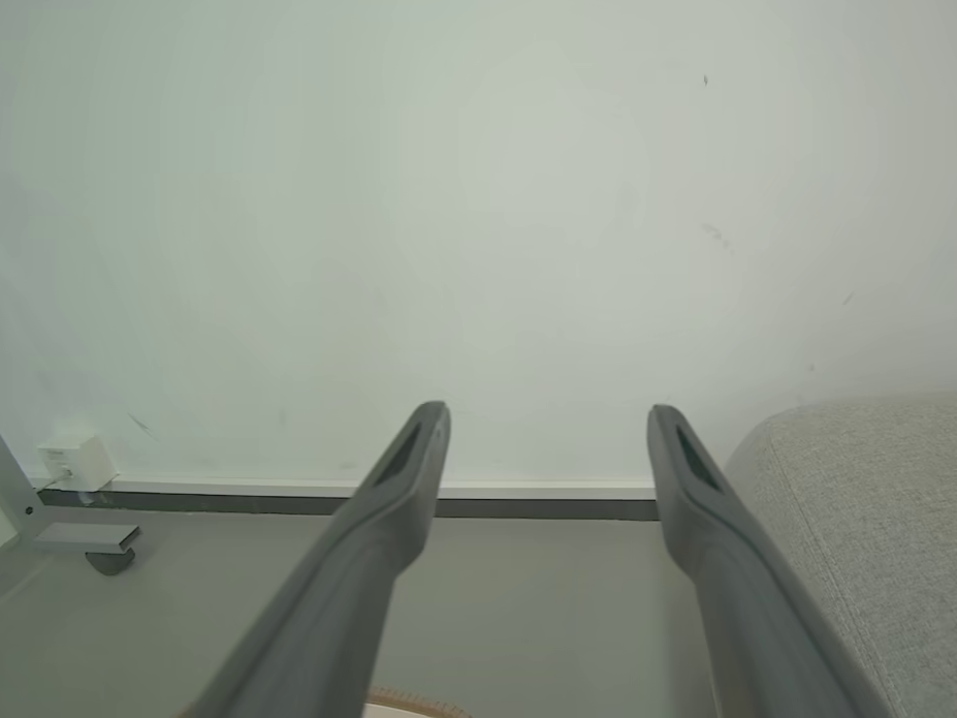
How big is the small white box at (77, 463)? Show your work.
True span ~ 10.0 cm
Edges: (50, 475), (106, 451)
Apparent span = sqrt((106 - 50)**2 + (475 - 451)**2) = 61 px
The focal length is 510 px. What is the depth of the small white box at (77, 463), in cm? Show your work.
Distance = focal length * true span / apparent span = 510 * 10.0 / 61 = 83.6 cm
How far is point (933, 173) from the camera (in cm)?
52.8
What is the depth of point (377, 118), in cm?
57.2
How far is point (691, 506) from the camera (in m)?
0.081
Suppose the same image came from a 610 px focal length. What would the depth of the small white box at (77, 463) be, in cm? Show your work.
Distance = focal length * true span / apparent span = 610 * 10.0 / 61 = 100.0 cm
